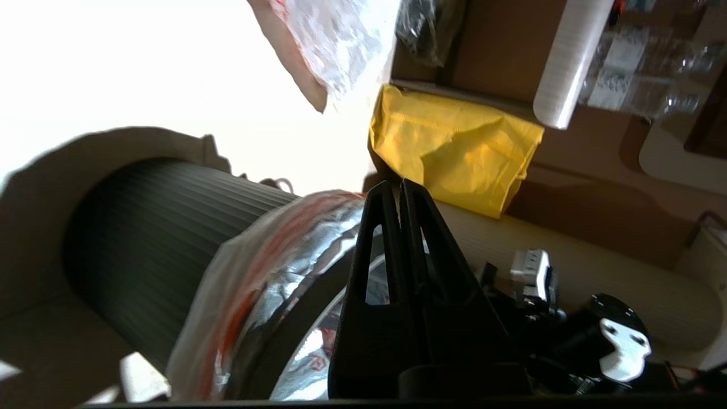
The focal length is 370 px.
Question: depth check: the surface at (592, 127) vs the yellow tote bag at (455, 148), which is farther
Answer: My answer is the surface at (592, 127).

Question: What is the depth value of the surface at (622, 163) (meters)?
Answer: Approximately 0.872 m.

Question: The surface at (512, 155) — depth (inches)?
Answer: That's 28.3 in.

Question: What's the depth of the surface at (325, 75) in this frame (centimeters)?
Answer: 51.3 cm.

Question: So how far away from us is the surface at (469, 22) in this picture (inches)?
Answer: 33.9 in or so.

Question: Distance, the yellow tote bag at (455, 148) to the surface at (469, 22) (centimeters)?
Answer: Roughly 33.6 cm.

